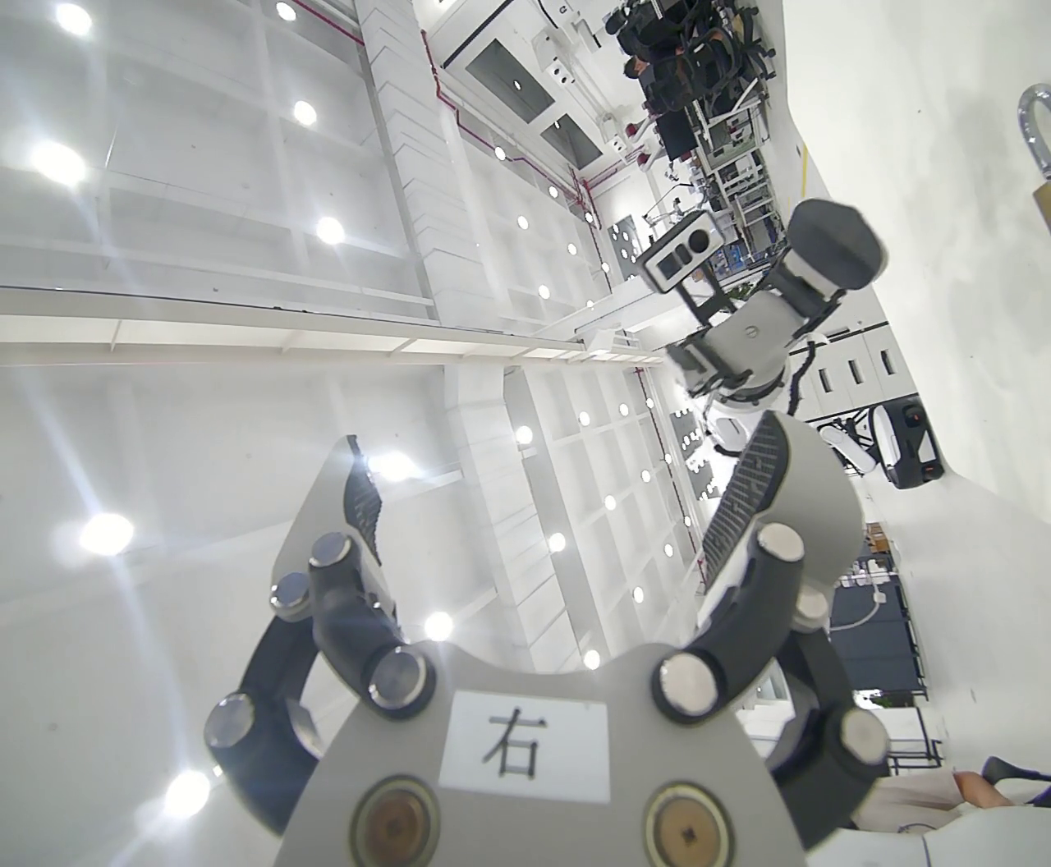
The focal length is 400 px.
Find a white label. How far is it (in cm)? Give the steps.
Pixel: (505, 745)
Opposite edges: (446, 739), (608, 754)
Span in the image = √((608 − 446)² + (754 − 739)²) = 163 px
Actual span ≈ 2.2 cm
Depth = focal length × actual span / span in the image = 400 × 2.2 / 163 = 5.4 cm
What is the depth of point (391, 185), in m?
4.144
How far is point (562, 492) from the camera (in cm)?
483.8
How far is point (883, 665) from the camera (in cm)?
409.2
